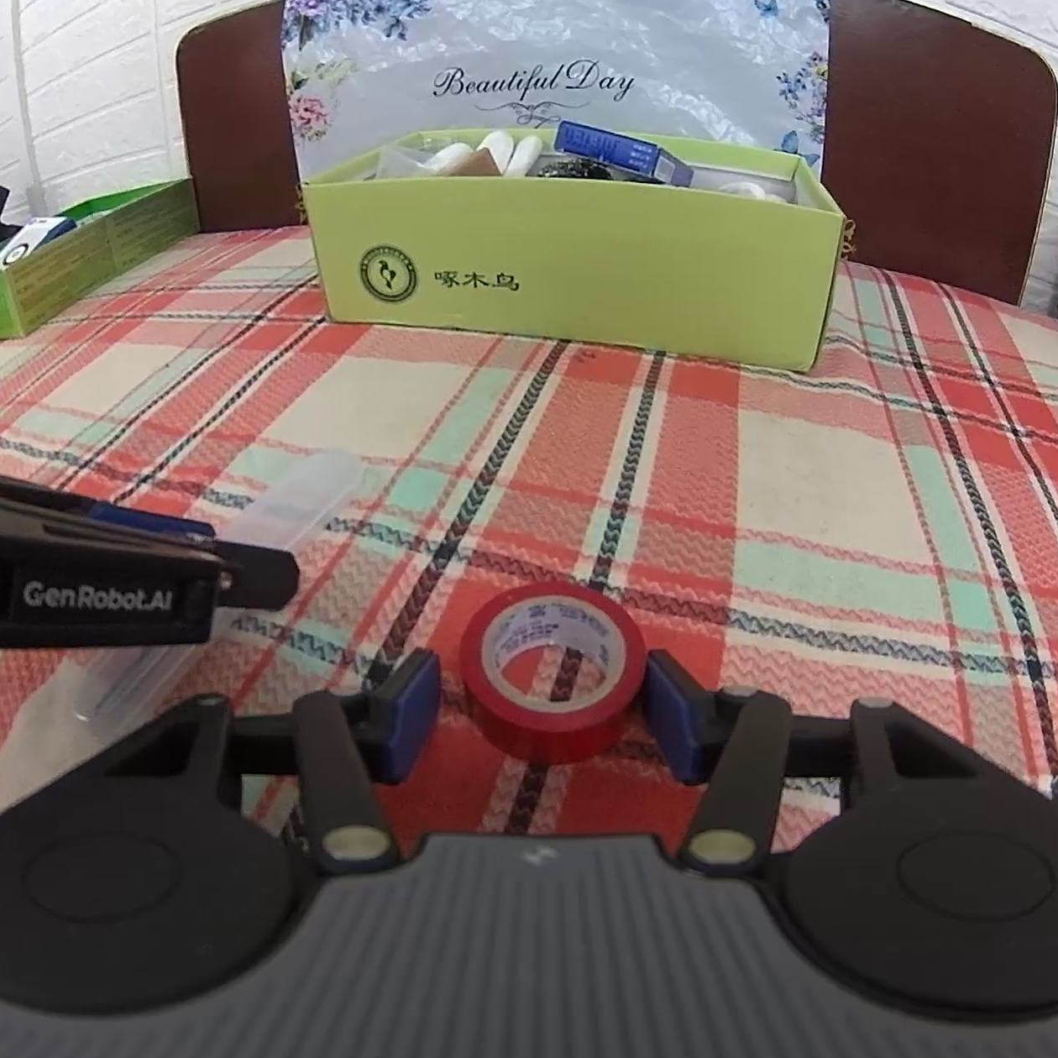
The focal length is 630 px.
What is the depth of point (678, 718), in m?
0.105
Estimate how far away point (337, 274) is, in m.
0.322
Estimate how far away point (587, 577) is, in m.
0.194
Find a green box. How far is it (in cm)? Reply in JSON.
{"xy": [604, 261], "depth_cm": 28.1}
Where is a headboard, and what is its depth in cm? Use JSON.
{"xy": [940, 113], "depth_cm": 34.0}
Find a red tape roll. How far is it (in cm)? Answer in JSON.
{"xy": [543, 614], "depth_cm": 15.2}
